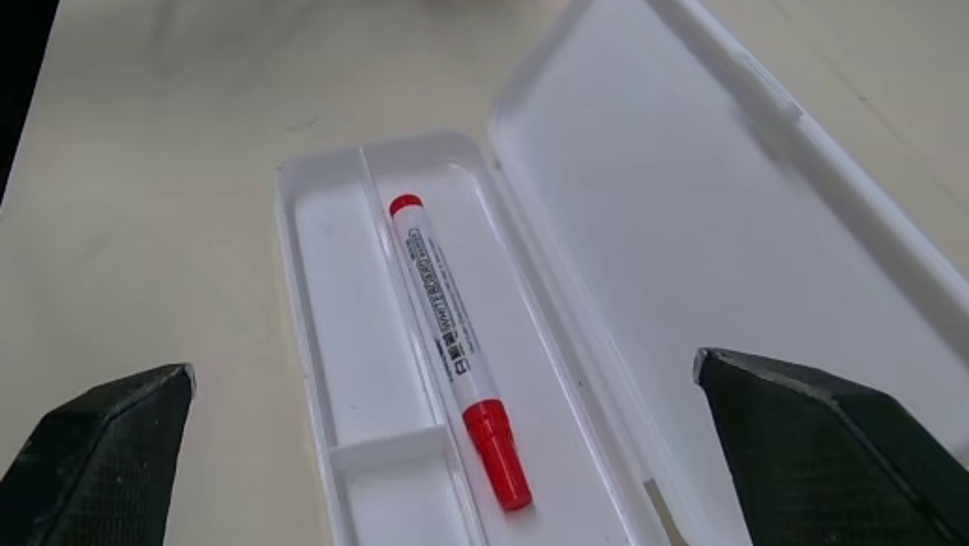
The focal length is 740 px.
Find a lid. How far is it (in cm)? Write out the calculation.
Pixel: (683, 199)
Edge pixels: (574, 339), (854, 165)
Apparent size = sqrt((854 - 574)^2 + (339 - 165)^2) = 330 px
Real size ≈ 9.4 cm
Depth = focal length * real size / apparent size = 740 * 9.4 / 330 = 21.1 cm
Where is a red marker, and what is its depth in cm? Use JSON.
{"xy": [484, 415], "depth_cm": 22.2}
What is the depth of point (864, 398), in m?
0.07
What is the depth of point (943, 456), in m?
0.07
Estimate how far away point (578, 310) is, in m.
0.24
